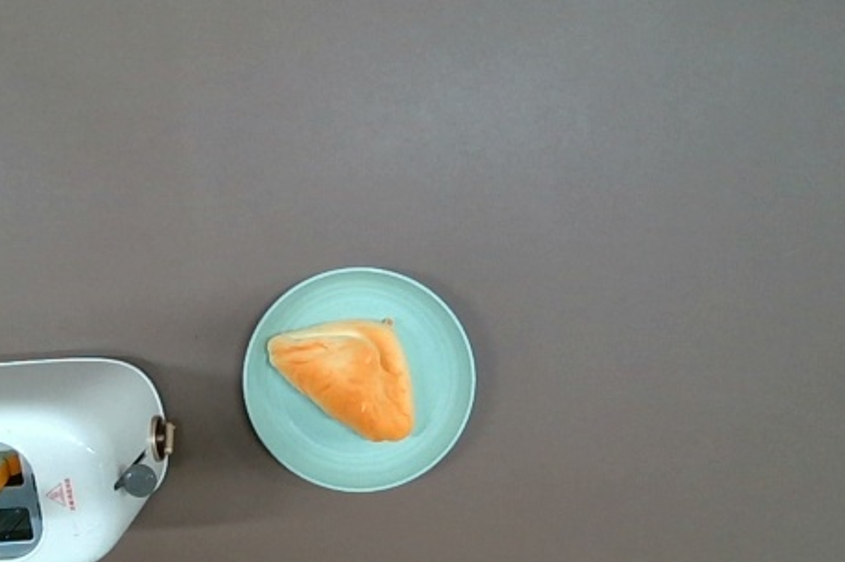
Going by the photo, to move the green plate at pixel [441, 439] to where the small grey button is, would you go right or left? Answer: Left
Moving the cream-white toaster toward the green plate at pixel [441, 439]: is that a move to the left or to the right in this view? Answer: Right
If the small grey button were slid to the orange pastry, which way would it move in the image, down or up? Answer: Up
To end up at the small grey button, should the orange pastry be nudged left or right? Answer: Left
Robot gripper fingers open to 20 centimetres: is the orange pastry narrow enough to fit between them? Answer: Yep
